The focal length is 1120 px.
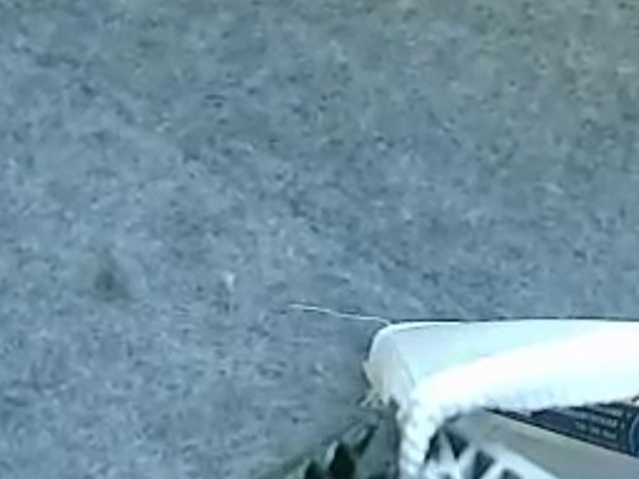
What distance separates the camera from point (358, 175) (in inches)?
12.99

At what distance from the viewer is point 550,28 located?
34.7cm

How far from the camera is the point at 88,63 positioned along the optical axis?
346mm

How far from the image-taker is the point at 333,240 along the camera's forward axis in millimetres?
323

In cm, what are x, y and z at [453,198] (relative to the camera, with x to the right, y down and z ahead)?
(3.9, -1.2, 32.7)

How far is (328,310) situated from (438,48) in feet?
0.298

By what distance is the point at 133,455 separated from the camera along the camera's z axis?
30.2cm

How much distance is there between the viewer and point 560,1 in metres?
0.351

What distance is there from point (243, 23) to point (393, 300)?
3.91 inches

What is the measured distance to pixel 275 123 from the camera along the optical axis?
1.106ft

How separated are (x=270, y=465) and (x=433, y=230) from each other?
0.081 metres

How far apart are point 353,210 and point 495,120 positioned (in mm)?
52

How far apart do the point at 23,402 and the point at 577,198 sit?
0.165 metres

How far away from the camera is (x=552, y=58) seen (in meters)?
0.343

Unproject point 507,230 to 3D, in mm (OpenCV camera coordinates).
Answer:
(55, -3, 323)

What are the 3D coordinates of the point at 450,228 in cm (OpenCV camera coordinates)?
(3.8, -0.3, 32.3)

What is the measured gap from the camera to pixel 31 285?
32.0 centimetres

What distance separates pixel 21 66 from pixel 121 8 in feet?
0.112
